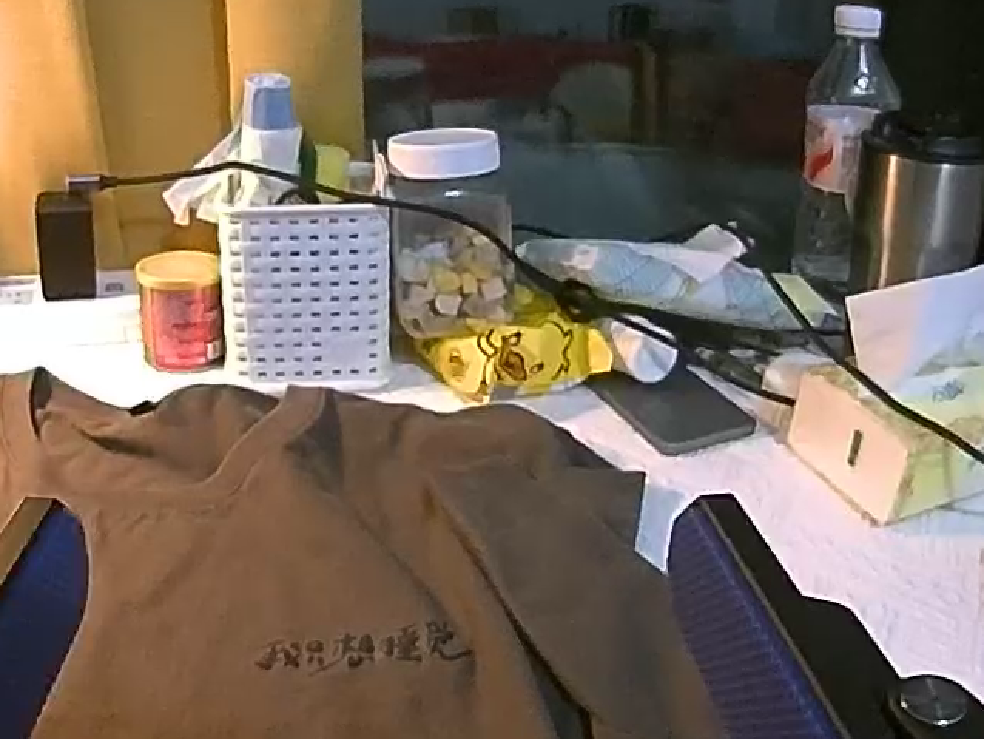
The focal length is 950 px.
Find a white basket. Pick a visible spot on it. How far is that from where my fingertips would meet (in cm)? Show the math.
Where the fingertips would meet: pixel (384, 509), depth: about 12.9 cm
White basket: pixel (298, 269), depth: about 52.3 cm
Forward = object depth - fingertip depth = 52.3 - 12.9 = 39.4 cm
Right of the fingertips: about -4.4 cm
Down from the fingertips: about -2.5 cm
Total distance = sqrt(forward^2 + right^2 + down^2) = sqrt(39.4^2 + (-4.4)^2 + (-2.5)^2) = 39.7 cm
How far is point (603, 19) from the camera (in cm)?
85.3
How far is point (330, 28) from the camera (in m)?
0.55
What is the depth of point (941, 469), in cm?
38.6
